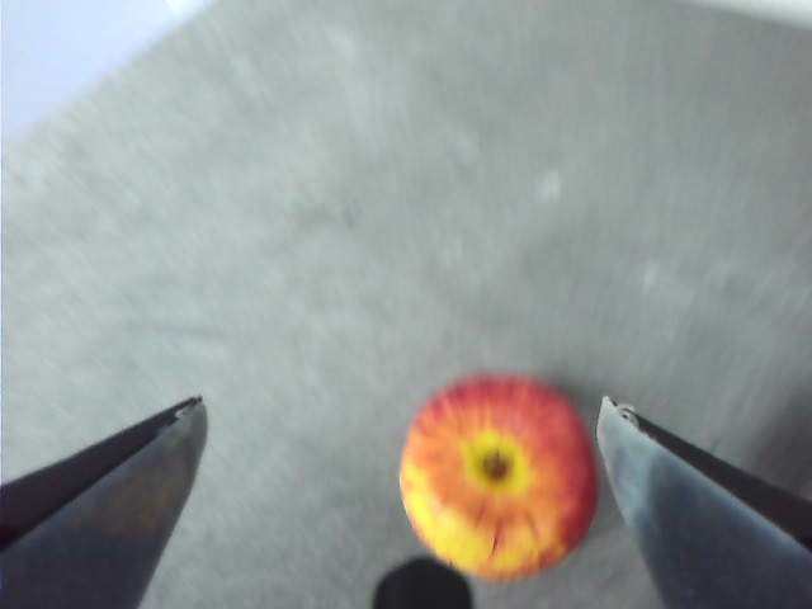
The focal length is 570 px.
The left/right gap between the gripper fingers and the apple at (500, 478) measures 27 millimetres right.
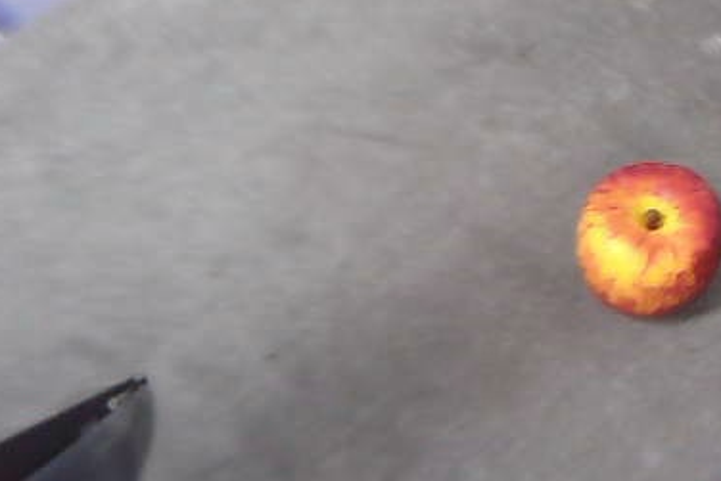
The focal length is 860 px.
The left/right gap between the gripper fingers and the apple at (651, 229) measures 86 millimetres right.
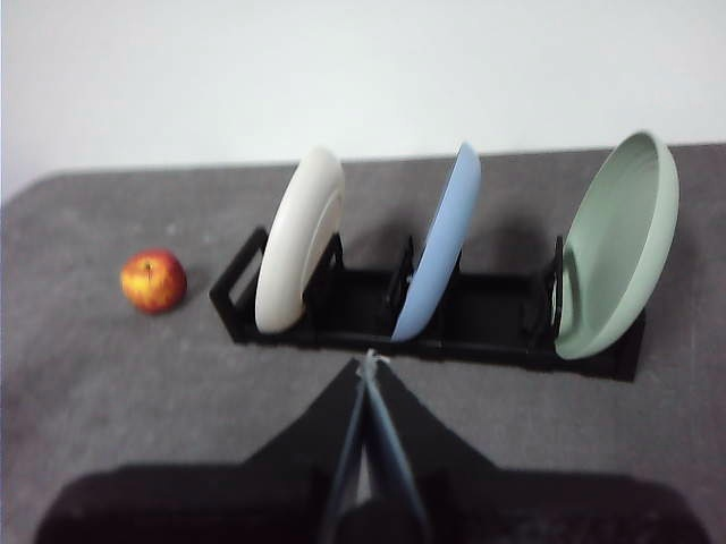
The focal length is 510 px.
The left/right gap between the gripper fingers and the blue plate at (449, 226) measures 59 millimetres right.
